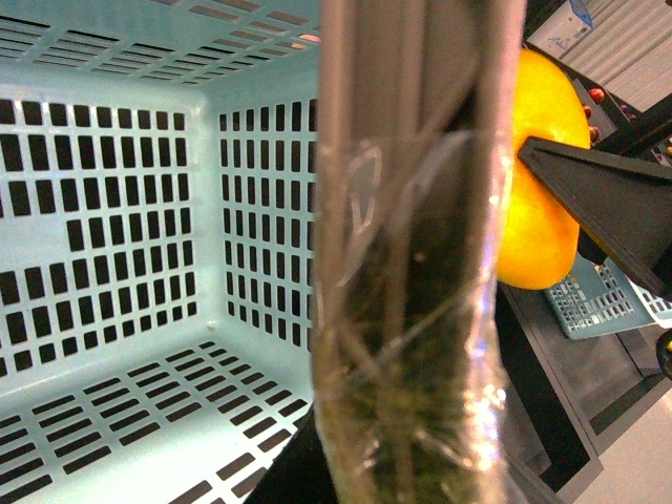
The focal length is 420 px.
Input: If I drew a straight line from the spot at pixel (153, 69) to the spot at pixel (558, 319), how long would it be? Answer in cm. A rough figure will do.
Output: 106
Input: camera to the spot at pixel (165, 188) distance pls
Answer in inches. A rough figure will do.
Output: 12
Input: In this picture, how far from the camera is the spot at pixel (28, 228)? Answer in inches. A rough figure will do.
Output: 10
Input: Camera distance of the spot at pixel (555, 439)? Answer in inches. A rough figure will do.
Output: 28
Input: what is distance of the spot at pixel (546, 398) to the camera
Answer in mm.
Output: 734
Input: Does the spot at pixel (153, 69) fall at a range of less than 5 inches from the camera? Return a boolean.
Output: false
